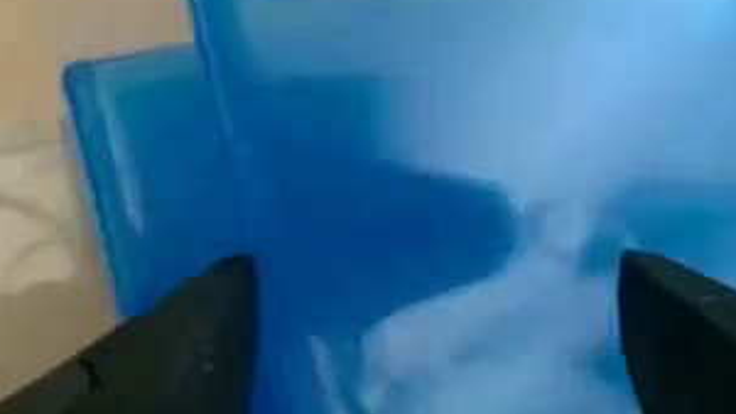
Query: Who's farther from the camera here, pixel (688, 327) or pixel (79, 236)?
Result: pixel (79, 236)
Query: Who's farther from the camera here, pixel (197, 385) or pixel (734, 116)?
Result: pixel (734, 116)
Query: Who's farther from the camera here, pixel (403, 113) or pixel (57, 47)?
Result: pixel (57, 47)
